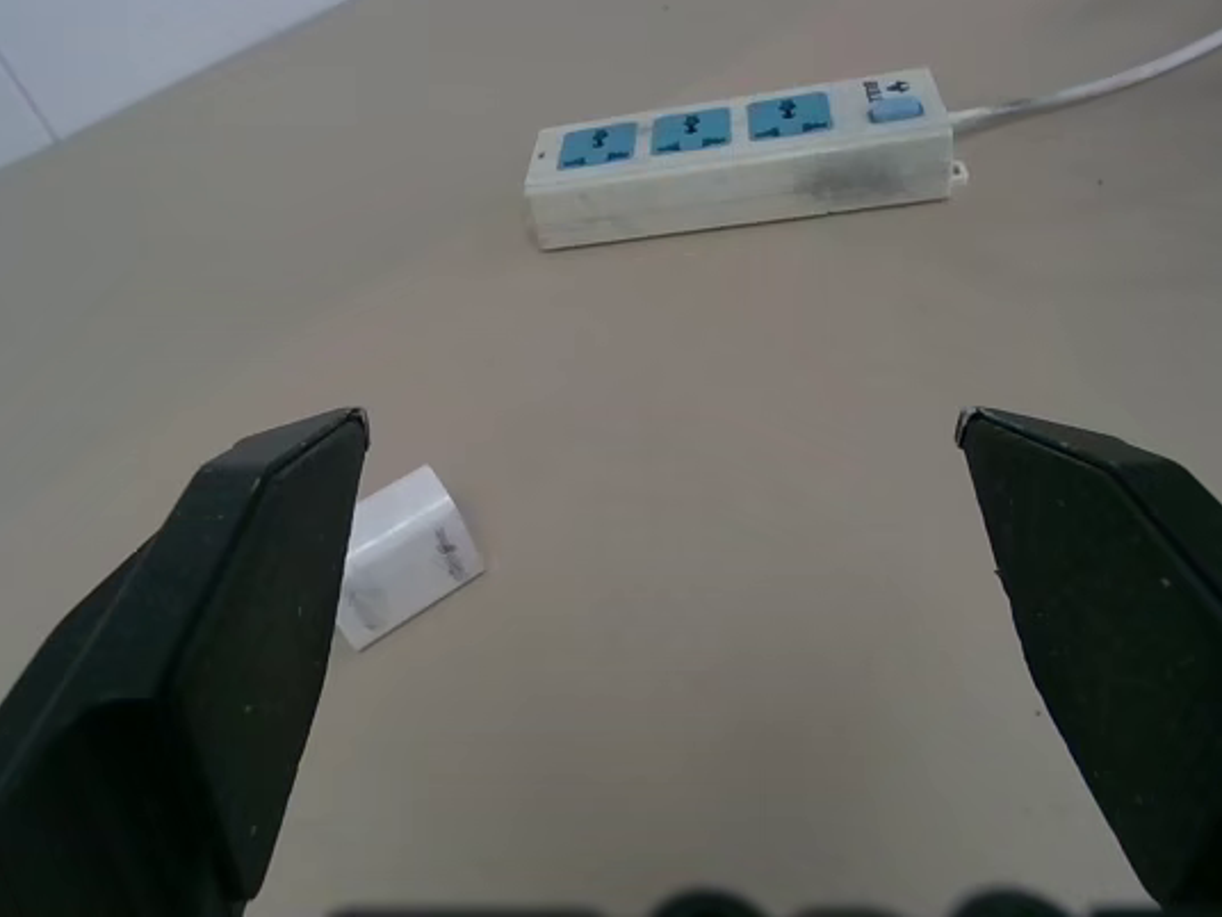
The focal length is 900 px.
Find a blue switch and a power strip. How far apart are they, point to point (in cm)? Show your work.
Blue switch: at (897, 108), depth ≈ 34.7 cm
Power strip: at (815, 151), depth ≈ 34.5 cm
Difference across the image ≈ 3.7 cm
Depth difference = 34.7 - 34.5 = 0.2 cm
Distance = sqrt(difference across the image^2 + depth difference^2) = sqrt(3.7^2 + 0.2^2) = 3.7 cm
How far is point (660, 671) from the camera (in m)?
0.233
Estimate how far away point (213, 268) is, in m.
0.437
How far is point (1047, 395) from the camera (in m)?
0.272
